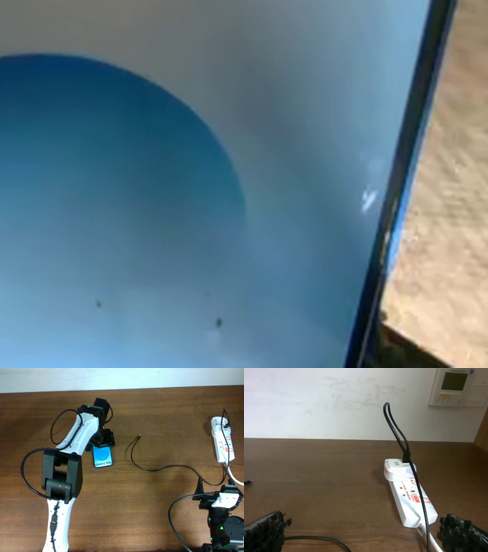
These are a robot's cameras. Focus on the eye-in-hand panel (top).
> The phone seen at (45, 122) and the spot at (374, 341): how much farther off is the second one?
about 26 millimeters
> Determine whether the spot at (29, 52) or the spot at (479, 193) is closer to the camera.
the spot at (29, 52)
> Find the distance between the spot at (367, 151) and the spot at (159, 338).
about 29 millimeters
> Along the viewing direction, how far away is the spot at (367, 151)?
about 78 millimeters
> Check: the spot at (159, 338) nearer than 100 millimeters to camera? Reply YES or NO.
YES
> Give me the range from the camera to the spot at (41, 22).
about 64 millimeters
